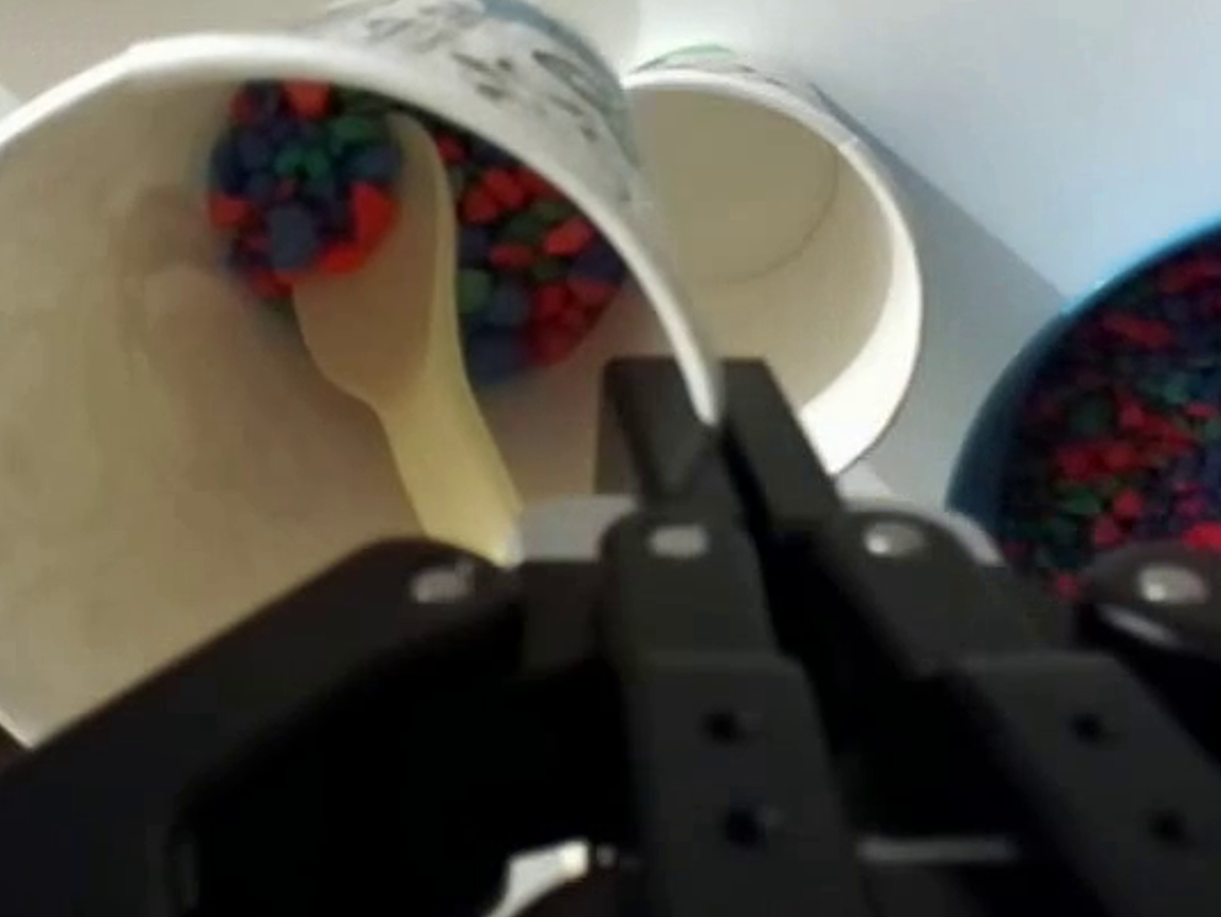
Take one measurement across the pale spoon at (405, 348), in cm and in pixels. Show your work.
Actual span ≈ 2.1 cm
Opposite edges: (316, 368), (459, 336)
Apparent span = √((459 - 316)² + (368 - 336)²) = 147 px
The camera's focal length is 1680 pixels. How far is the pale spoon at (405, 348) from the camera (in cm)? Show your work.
Distance = focal length × actual span / apparent span = 1680 × 2.1 / 147 = 24.0 cm
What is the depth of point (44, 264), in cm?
20.0
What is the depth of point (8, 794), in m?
0.098
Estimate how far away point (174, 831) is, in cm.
9.4
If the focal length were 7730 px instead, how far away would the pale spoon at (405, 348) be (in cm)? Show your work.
Distance = focal length × actual span / apparent span = 7730 × 2.1 / 147 = 110.4 cm
